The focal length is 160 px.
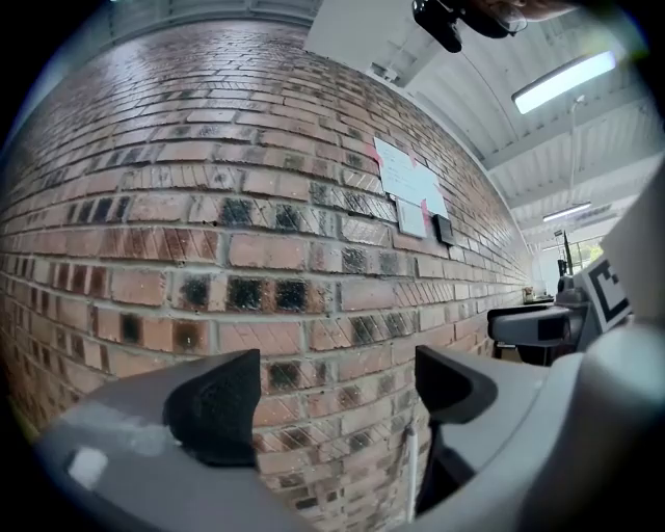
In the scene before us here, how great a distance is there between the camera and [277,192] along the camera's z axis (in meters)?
0.236

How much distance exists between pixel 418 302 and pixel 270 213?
1.113 ft

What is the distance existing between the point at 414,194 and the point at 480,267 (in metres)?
0.460

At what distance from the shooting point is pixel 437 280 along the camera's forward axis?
1.211ft

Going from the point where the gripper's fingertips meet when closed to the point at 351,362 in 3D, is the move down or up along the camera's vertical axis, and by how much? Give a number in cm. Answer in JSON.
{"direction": "down", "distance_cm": 9.8}

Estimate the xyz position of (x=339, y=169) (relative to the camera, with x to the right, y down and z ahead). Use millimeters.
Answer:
(5, -211, 296)

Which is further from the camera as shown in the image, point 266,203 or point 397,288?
point 397,288

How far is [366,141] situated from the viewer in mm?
355

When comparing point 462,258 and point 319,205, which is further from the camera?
point 462,258

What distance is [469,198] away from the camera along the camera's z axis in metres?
0.623

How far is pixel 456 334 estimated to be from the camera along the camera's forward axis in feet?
1.247

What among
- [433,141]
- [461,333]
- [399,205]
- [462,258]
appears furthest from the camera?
[433,141]

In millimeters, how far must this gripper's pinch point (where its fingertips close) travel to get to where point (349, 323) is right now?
143

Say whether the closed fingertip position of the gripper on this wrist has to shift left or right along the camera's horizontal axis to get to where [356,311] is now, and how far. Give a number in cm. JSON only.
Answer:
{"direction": "right", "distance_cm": 2.5}

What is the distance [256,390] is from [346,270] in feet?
0.705

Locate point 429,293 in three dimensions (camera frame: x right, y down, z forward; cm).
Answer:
(22.3, 5.4, 34.6)

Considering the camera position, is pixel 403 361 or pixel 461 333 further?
pixel 461 333

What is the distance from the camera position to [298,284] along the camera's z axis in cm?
22.7

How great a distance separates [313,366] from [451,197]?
71.6 centimetres

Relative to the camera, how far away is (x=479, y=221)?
24.85 inches

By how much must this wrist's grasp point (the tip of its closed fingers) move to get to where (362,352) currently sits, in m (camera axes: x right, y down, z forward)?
(0.035, 0.086, 0.140)

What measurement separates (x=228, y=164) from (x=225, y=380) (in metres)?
0.310

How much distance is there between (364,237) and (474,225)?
2.168 feet

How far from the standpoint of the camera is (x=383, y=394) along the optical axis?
25.3 centimetres

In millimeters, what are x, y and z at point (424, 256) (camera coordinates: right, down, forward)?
(217, -37, 361)

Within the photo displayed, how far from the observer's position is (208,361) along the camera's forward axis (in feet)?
0.176

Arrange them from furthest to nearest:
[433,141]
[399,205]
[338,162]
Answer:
[433,141]
[399,205]
[338,162]
